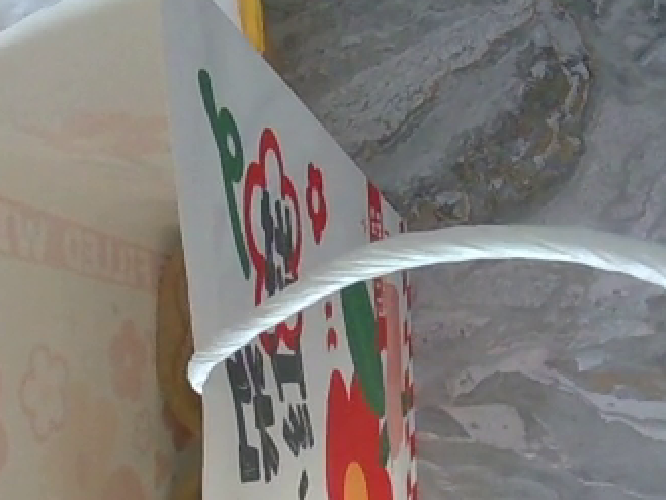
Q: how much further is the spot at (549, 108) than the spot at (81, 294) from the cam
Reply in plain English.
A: My estimate is 11.2 centimetres.
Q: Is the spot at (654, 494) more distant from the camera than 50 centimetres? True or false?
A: false
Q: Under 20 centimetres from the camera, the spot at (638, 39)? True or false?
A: false
